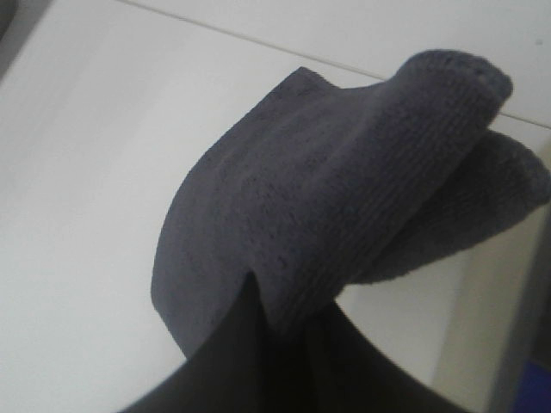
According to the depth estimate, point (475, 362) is 39.5 cm from the camera.
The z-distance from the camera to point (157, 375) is 42.5 cm.
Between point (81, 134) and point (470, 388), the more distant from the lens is point (81, 134).
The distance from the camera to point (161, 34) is 52.4 cm.
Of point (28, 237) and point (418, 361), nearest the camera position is point (418, 361).
